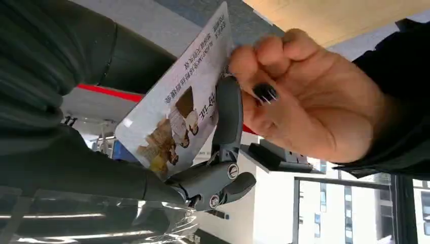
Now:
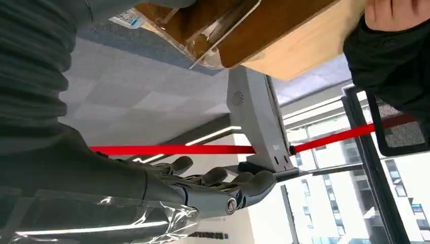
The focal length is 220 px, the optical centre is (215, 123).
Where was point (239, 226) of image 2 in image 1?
[243, 213]
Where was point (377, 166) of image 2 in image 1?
[407, 192]
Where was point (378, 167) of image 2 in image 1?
[408, 193]
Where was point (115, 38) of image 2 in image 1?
out of view
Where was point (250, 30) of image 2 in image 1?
out of view
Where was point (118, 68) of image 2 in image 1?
[158, 28]
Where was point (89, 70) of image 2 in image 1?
[131, 25]
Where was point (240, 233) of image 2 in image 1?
[242, 219]
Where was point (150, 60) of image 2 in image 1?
[190, 25]
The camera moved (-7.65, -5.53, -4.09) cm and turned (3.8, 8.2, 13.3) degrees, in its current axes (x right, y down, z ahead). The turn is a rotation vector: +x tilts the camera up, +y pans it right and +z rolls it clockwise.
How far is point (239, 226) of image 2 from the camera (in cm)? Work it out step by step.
Match in image 1: (243, 213)
Lens distortion: small
With the camera's turn undone = (243, 213) rotated by (-3.8, -8.2, -13.3) degrees = (234, 223)
Parallax in x = 234 - 239 = -5 px, too small to triangulate
Depth by eye ≈ 293.4 cm
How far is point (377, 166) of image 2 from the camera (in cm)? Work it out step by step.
Match in image 1: (407, 192)
Lens distortion: small
With the camera's turn undone = (407, 192) rotated by (-3.8, -8.2, -13.3) degrees = (371, 161)
Parallax in x = 371 - 377 = -6 px, too small to triangulate
Depth by eye ≈ 263.7 cm
